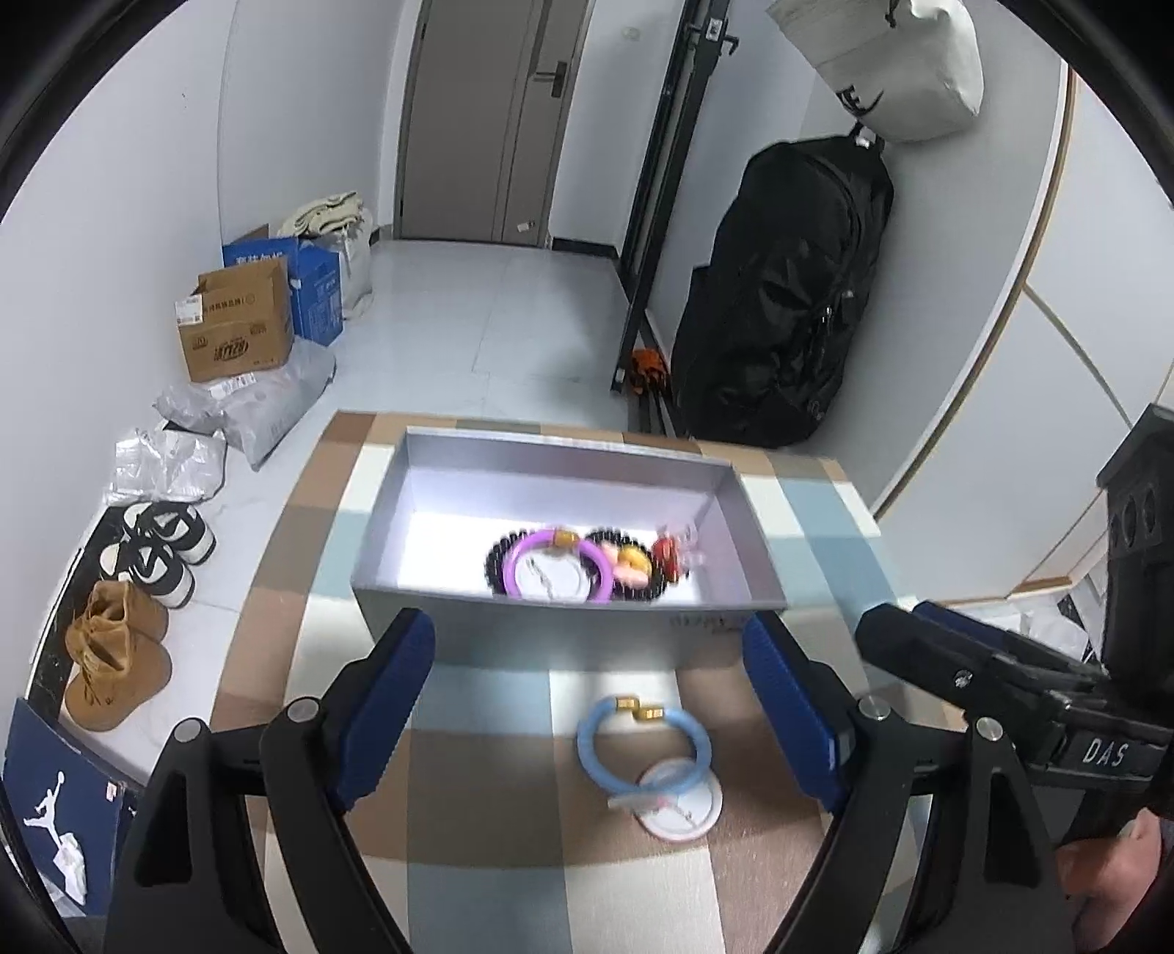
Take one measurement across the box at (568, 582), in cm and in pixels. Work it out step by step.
Physical size: about 11.3 cm
Edges: (562, 668), (580, 441)
Apparent size = sqrt((580 - 562)^2 + (668 - 441)^2) = 228 px
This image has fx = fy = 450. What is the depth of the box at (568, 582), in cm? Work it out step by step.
Depth = focal length * physical size / apparent size = 450 * 11.3 / 228 = 22.3 cm
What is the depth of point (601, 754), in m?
0.18
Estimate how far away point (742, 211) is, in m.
0.46
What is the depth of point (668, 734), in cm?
18.9
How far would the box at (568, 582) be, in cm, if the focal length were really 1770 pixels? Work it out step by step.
Depth = focal length * physical size / apparent size = 1770 * 11.3 / 228 = 87.7 cm
